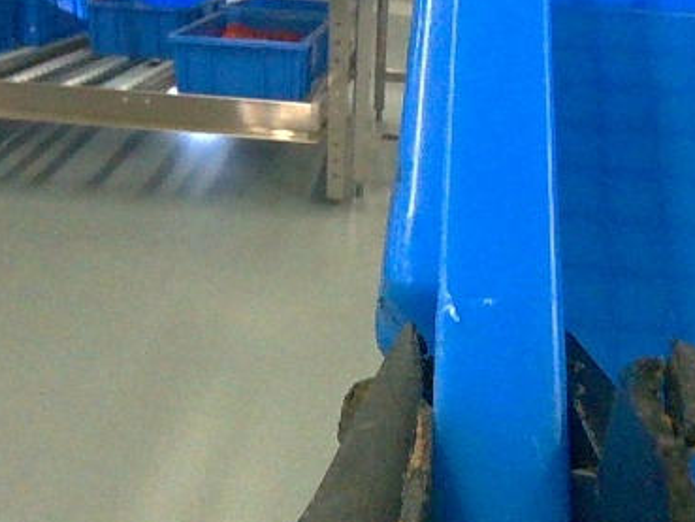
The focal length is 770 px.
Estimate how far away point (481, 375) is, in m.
0.083
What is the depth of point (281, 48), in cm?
187.1
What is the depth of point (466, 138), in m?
0.103
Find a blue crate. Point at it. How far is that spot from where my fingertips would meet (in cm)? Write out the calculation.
Where the fingertips would meet: at (488, 347), depth ~ 10.0 cm
Blue crate: at (223, 74), depth ~ 191.5 cm
Ahead = object depth - fingertip depth = 191.5 - 10.0 = 181.5 cm
Right of the fingertips ~ -50.8 cm
Down from the fingertips ~ -27.6 cm
Distance = sqrt(ahead**2 + right**2 + down**2) = sqrt(181.5**2 + (-50.8)**2 + (-27.6)**2) = 190.5 cm
